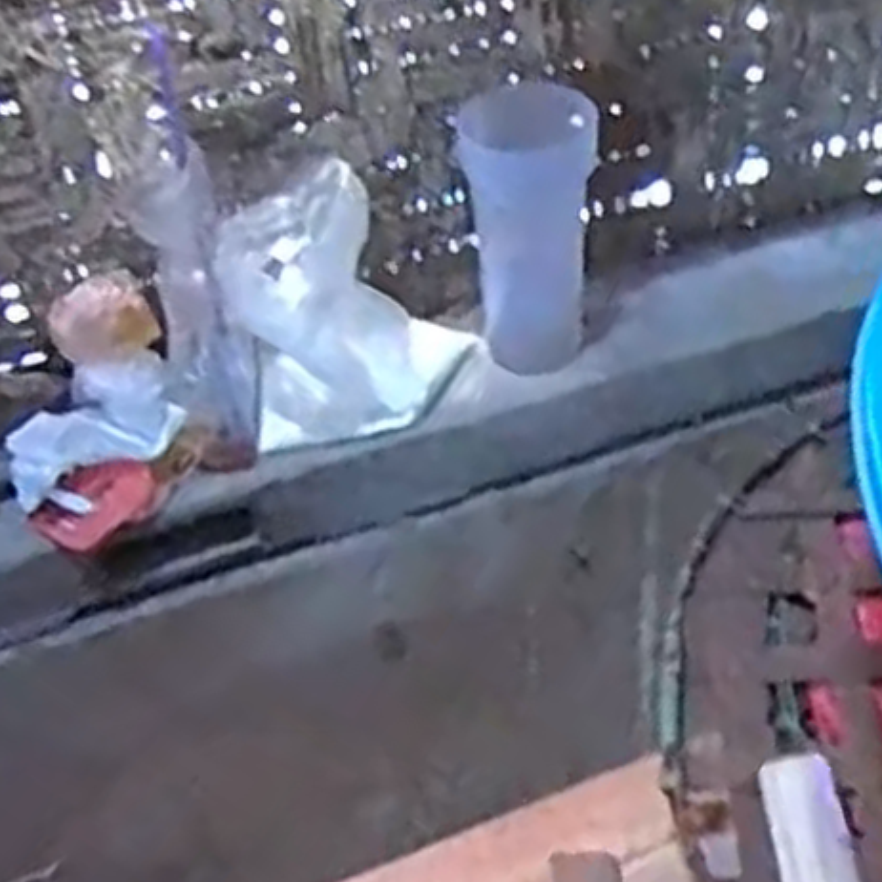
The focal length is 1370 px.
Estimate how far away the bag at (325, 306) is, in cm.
82.1
